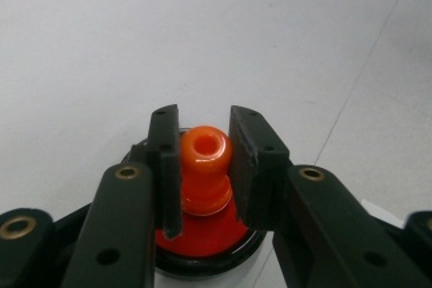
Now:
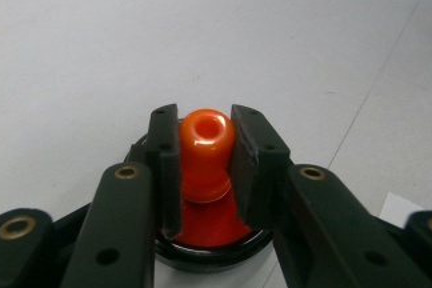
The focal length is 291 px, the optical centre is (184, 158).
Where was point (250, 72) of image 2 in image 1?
[235, 81]
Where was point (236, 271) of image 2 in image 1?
[225, 277]
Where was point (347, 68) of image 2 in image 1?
[326, 78]
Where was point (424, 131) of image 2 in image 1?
[394, 140]
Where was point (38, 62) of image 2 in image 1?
[23, 66]
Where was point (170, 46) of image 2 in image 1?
[157, 52]
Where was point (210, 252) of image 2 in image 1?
[201, 262]
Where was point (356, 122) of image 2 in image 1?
[334, 131]
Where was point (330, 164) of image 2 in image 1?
hidden
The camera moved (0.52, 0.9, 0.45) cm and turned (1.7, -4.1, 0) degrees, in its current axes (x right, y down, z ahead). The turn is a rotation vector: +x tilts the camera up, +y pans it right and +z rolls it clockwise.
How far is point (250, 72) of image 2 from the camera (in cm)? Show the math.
In image 1: (235, 81)
Lens distortion: small
Corrected for the turn = (235, 81) rotated by (-1.7, 4.1, 0) degrees = (256, 89)
Shift in y = 89 - 72 = 17 px
Pixels from centre = 89 - 158 = -69 px
Depth = (focal length * move down - pixels from centre * move ahead) / shift = (291 * 0.9 - (-69) * 0.45) / 17 = (261.9 - (-31.05)) / 17 = 292.95 / 17 = 17.2 cm
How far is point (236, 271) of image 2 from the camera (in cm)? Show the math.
In image 1: (225, 277)
Lens distortion: small
Corrected for the turn = (225, 277) rotated by (-1.7, 4.1, 0) degrees = (247, 289)
Shift in y = 289 - 271 = 18 px
Pixels from centre = 289 - 158 = 131 px
Depth = (focal length * move down - pixels from centre * move ahead) / shift = (291 * 0.9 - 131 * 0.45) / 18 = (261.9 - 58.95) / 18 = 202.95 / 18 = 11.3 cm
